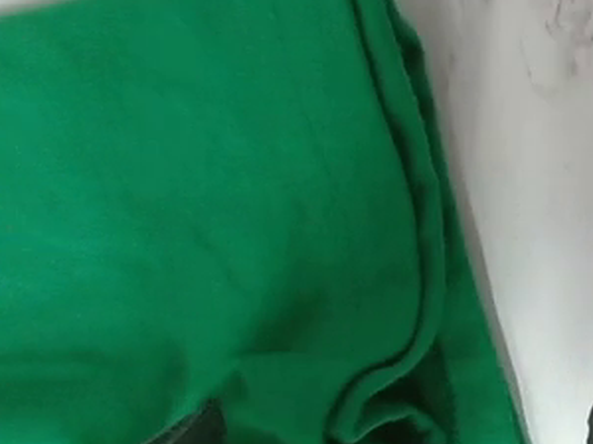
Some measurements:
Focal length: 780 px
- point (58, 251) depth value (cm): 18.6
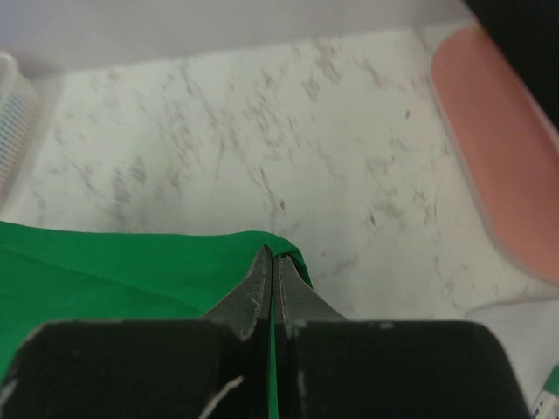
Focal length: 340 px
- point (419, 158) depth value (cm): 46.5
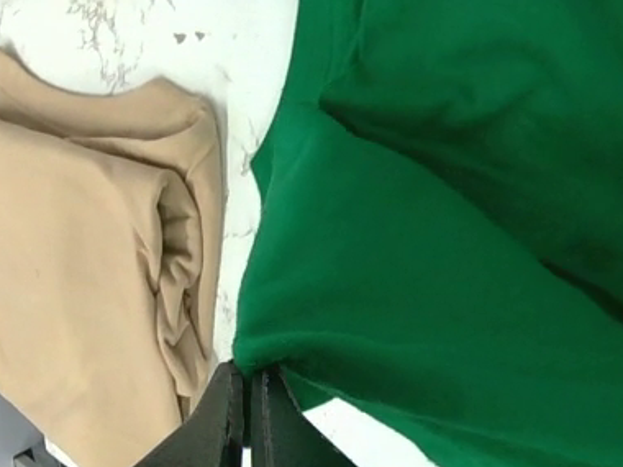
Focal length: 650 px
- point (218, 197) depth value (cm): 30.8
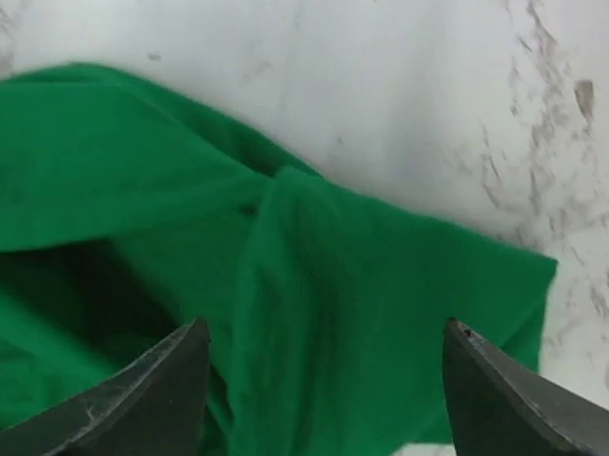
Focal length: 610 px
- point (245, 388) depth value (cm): 19.4
